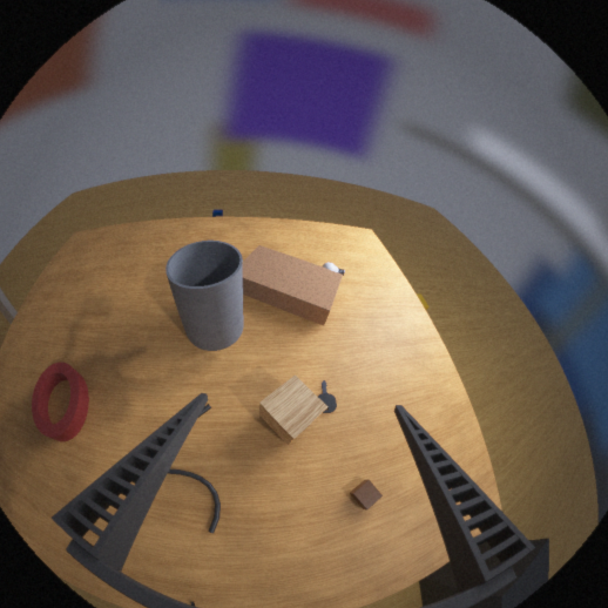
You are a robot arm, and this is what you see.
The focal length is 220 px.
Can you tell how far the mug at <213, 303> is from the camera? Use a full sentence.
The camera sees the mug at <213, 303> at a depth of 217mm.
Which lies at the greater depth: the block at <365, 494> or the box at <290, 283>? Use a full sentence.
Depth comparison of the block at <365, 494> and the box at <290, 283>: the farther is the box.
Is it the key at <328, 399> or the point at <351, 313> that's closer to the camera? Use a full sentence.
Checking the key at <328, 399> against the point at <351, 313>, the one with less depth is the key at <328, 399>.
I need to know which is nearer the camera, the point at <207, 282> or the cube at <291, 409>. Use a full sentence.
From the camera's viewpoint, the closer of the point at <207, 282> and the cube at <291, 409> is the cube at <291, 409>.
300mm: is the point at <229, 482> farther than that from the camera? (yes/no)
No
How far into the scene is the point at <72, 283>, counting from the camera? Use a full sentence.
Along the camera's viewing axis, the point at <72, 283> is 290mm out.
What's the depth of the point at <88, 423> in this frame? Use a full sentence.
Seen from the camera, the point at <88, 423> lies at a depth of 160mm.
